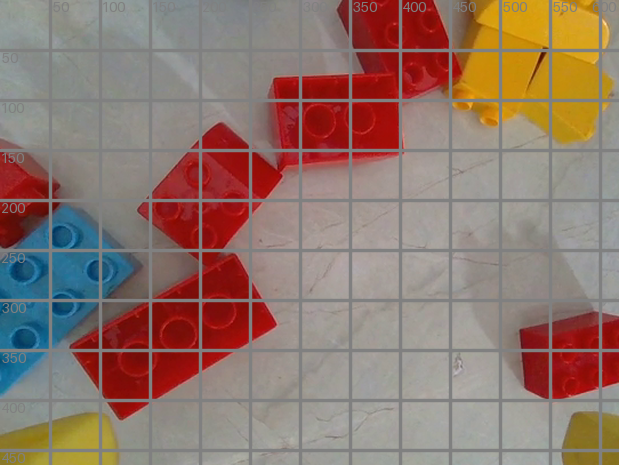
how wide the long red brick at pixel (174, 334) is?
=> 1.2 inches.
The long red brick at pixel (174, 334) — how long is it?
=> 2.5 inches.
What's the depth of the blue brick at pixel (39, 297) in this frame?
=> 5.9 inches.
